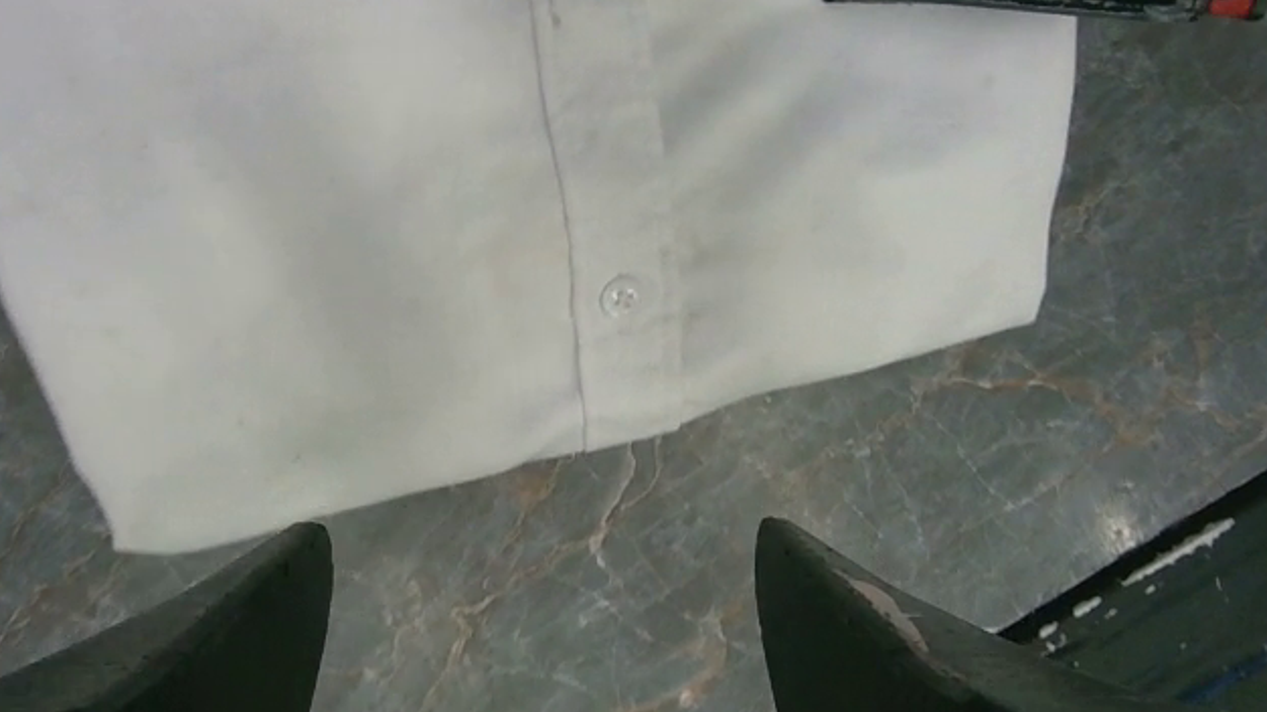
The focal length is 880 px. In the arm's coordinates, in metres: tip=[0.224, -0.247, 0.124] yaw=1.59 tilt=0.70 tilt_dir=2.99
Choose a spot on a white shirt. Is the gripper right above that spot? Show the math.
White shirt: at (432, 205)
Going straight down, the gripper lands at: (494, 433)
Error right in the picture ≈ -0.016 m
Error up in the picture ≈ 0.059 m
Picture right, in the arm's axes = (cos(yaw), sin(yaw)) = (cos(1.59), sin(1.59)) = (-0.019, 1.000)
Picture up, in the arm's axes = (-sin(yaw), cos(yaw)) = (-1.000, -0.019)
Move = error right · picture right + error up · picture up = -0.016 · (-0.019, 1.000) + 0.059 · (-1.000, -0.019) = (-0.059, -0.017) m
Target = tip + move = (0.224, -0.247) + (-0.059, -0.017) = (0.165, -0.264) m
Length of the move = √((-0.059)² + (-0.017)²) = 0.061 m
Lined up (within 0.02 m)? 0.061 ≥ 0.02, so no
